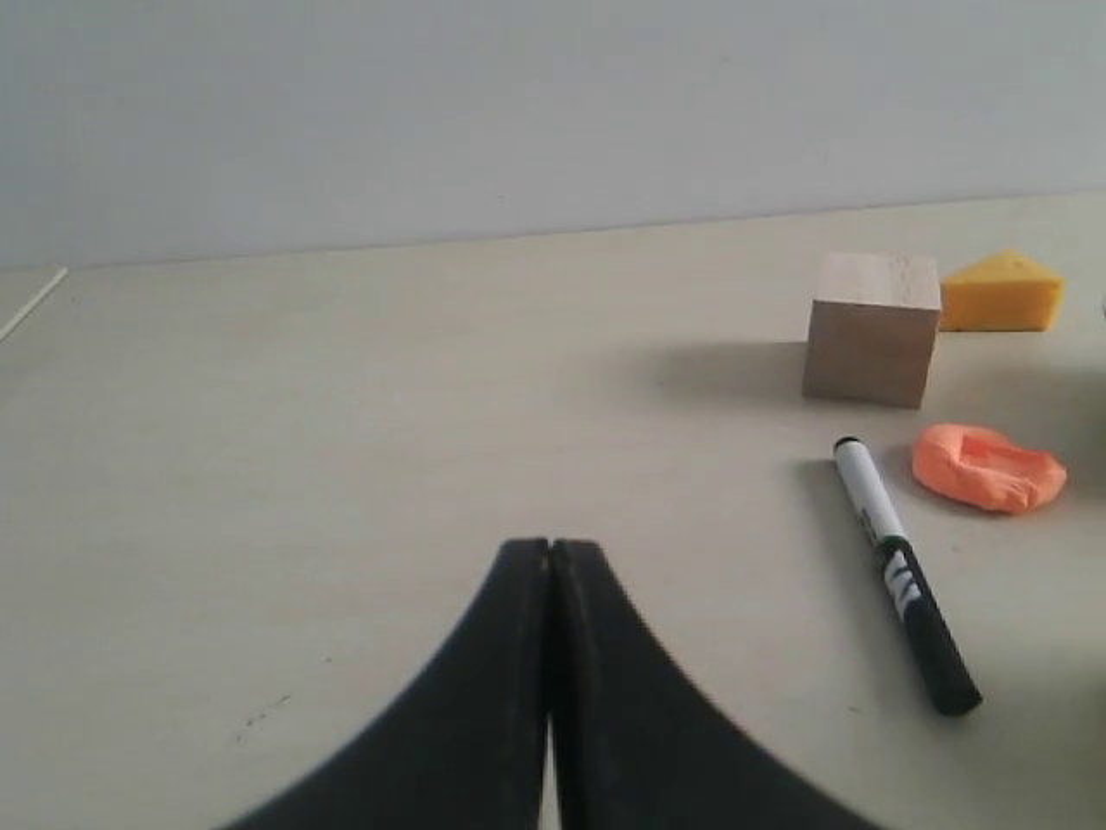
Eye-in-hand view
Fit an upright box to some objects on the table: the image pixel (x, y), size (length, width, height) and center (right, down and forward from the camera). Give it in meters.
black and white marker: [947, 682]; [0.139, 0.016, 0.016]; [0.139, 0.061, 0.356] m

